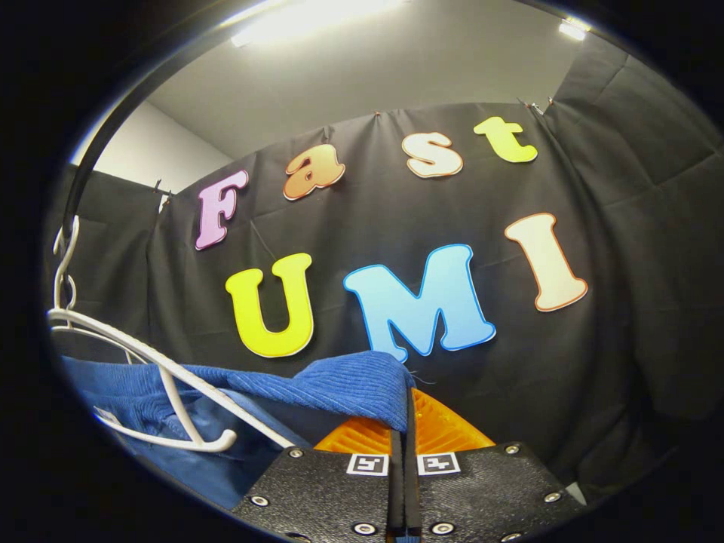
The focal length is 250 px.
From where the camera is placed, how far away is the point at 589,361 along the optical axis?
15.34 inches

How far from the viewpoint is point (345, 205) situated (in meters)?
0.718

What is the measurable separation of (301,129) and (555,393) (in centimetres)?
281.5

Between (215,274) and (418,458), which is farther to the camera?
(215,274)

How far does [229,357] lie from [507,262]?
912mm

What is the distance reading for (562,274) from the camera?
497mm

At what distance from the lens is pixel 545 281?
50.9 cm

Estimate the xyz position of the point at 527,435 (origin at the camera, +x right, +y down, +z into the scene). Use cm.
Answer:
(42.4, 51.8, 38.8)

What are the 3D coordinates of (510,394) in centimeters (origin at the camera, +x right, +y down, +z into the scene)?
(36.8, 36.3, 45.6)

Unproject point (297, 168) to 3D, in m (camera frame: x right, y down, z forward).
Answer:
(-0.251, -0.424, 0.794)

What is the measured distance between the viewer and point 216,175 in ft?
2.903

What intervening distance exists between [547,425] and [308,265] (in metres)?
0.874

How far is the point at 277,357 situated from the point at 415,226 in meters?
0.588

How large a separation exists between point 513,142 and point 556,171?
208 mm

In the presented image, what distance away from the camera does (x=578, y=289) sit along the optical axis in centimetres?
46.8

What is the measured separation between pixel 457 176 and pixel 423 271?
37.5 centimetres

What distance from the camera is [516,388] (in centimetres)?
45.5

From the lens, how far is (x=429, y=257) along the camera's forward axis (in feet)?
2.028

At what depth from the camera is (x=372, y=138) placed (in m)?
0.770

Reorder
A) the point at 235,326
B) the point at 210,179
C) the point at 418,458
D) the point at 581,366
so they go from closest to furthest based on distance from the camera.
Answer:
the point at 418,458 < the point at 581,366 < the point at 235,326 < the point at 210,179

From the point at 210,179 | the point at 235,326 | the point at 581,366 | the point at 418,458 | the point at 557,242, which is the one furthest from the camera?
the point at 210,179

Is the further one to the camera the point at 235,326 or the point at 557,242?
the point at 235,326

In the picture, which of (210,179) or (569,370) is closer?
(569,370)
